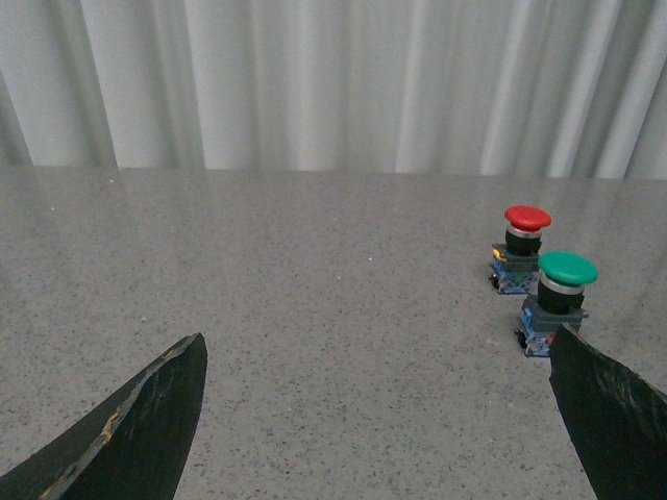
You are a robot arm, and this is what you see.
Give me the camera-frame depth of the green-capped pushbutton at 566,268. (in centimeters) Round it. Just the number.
28
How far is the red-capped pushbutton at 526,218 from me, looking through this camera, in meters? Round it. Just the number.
0.35
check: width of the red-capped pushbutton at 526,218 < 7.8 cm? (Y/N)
Y
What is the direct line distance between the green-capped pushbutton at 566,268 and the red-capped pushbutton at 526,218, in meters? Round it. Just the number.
0.08
